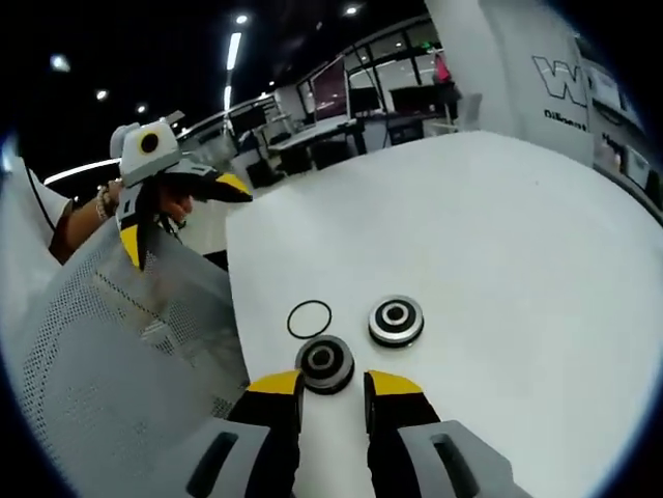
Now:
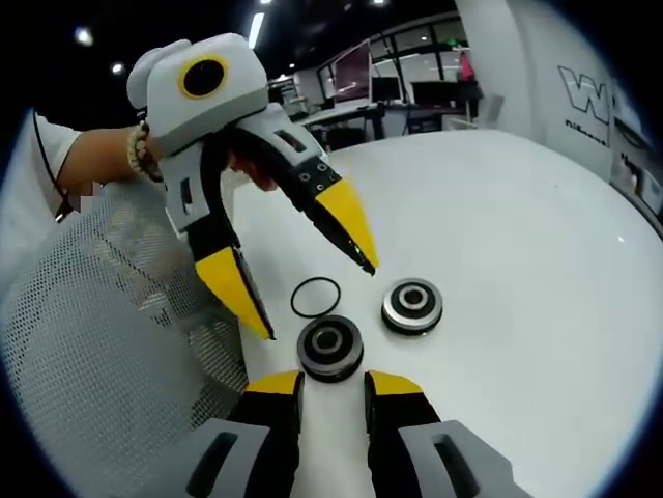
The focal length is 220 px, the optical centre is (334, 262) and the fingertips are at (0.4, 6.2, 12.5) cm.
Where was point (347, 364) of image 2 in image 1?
[340, 378]
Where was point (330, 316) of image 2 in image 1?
[323, 337]
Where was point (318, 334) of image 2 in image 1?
[313, 353]
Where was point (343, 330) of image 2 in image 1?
[335, 348]
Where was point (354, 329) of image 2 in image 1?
[345, 347]
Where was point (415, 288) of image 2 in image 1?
[397, 305]
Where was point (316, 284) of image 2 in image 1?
[309, 307]
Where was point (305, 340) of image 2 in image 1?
[302, 359]
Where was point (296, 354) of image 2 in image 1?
[295, 367]
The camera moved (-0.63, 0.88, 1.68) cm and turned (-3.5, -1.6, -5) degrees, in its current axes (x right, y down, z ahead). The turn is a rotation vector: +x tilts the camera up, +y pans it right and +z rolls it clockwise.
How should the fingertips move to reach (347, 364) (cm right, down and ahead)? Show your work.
In image 1: (340, 378)
Lens distortion: too large to triangulate
Estimated depth ≈ 11.6 cm
Right of the camera ≈ 0.7 cm
Down from the camera ≈ 5.9 cm
From the fingertips = (right, down, depth) − fingertips = (0.7, 5.9, 11.6) − (0.4, 6.2, 12.5) = (0.3, -0.3, -0.9) cm
Would the fingertips close on that exact spot? yes
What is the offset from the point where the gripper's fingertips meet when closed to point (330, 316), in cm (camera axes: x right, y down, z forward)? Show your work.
In image 1: (323, 337)
Lens distortion: small
With the camera's turn undone = (323, 337) rotated by (3.5, 1.6, 5) degrees = (324, 321)
Disparity in x = 324 − 330 = -6 px, too small to triangulate
Estimated depth ≈ 14.2 cm
Right of the camera = (x − centre x) × depth ÷ focal length = (330 − 334) × 14.2 ÷ 220 = -0.3 cm
Down from the camera = (y − centre y) × depth ÷ focal length = (316 − 262) × 14.2 ÷ 220 = 3.5 cm
From the fingertips = (right, down, depth) − fingertips = (-0.3, 3.5, 14.2) − (0.4, 6.2, 12.5) = (-0.7, -2.7, 1.7) cm
Would the fingertips close on that exact spot? no
